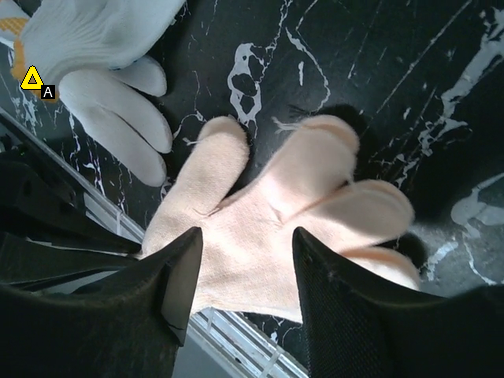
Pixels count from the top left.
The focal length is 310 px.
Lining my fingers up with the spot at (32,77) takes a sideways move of 13 centimetres to the left.
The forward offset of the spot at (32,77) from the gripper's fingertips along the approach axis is 9 centimetres.
